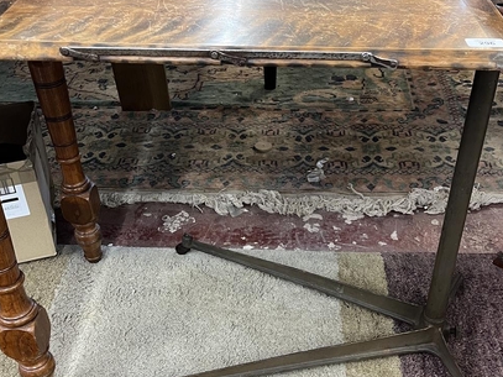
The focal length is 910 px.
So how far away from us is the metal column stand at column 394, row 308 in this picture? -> It's about 1426 mm away.
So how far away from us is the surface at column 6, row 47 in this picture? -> It's about 1064 mm away.
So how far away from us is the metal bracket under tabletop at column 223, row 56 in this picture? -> It's about 1042 mm away.
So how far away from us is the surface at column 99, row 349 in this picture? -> It's about 1419 mm away.
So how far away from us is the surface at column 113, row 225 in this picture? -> It's about 1699 mm away.
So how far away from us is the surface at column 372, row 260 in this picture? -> It's about 1581 mm away.
